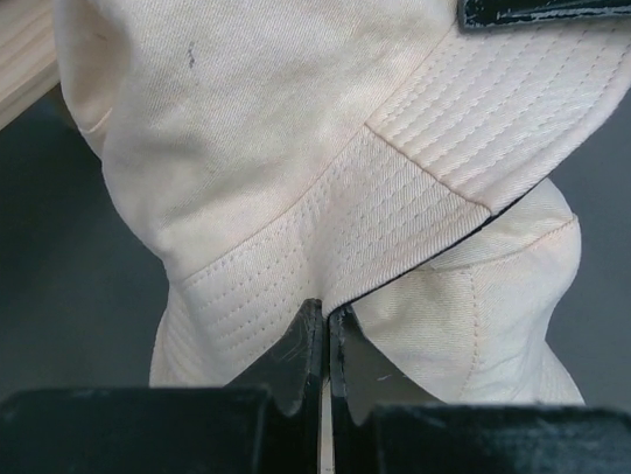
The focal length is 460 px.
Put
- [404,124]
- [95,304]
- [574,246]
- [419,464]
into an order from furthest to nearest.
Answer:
[95,304] > [574,246] > [404,124] > [419,464]

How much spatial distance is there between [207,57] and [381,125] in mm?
58

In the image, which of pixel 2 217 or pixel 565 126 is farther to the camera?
pixel 2 217

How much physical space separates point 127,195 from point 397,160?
101mm

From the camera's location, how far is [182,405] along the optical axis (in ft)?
0.111

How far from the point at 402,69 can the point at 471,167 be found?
0.045 m

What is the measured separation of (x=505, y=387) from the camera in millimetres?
159

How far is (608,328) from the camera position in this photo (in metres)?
0.412

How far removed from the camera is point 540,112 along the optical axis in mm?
128

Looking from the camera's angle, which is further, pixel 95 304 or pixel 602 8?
pixel 95 304

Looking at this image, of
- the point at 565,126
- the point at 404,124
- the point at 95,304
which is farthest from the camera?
the point at 95,304

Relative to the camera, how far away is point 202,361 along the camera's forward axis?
18.7cm

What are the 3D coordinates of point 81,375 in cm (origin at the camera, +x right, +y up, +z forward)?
(-20.4, -12.0, 39.3)

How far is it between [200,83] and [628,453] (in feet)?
0.465

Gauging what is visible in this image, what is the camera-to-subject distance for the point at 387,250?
12.8 cm

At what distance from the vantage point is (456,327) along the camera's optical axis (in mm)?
147

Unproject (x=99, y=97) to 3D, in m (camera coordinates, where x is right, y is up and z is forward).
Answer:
(-0.077, 0.050, 0.165)

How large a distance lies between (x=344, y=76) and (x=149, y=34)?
6.0 centimetres

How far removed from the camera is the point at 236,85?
14.6cm

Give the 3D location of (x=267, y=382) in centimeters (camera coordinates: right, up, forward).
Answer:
(-0.9, -2.6, 8.2)

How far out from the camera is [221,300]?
16.5 cm

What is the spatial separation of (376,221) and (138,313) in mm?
349

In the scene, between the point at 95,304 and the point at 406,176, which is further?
the point at 95,304
